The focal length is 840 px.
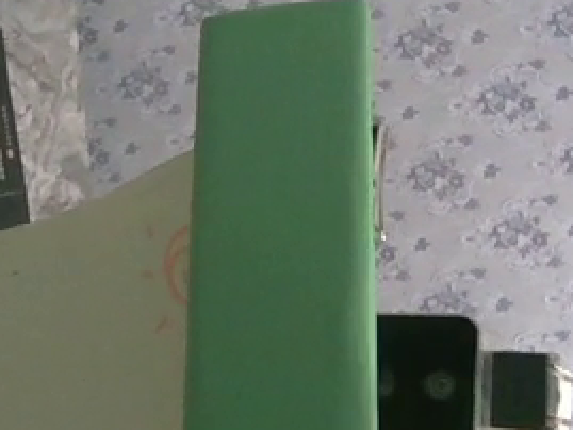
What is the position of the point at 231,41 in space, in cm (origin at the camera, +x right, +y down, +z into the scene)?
(-0.6, -1.8, 8.9)

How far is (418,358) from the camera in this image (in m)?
0.218

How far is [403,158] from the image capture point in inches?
30.49

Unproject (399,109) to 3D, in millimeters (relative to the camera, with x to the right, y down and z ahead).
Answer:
(102, -95, 778)

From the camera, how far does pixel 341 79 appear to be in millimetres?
86

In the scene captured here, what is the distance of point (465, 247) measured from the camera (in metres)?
0.766

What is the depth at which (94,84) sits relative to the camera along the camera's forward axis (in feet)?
2.684

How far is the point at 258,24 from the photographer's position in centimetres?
8.9

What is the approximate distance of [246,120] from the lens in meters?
0.085

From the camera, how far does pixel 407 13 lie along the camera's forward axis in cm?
78.1

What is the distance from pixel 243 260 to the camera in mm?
79

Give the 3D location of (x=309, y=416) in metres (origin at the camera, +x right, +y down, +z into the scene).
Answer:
(0.002, 0.018, 0.072)

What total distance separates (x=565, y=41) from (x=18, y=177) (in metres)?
0.483
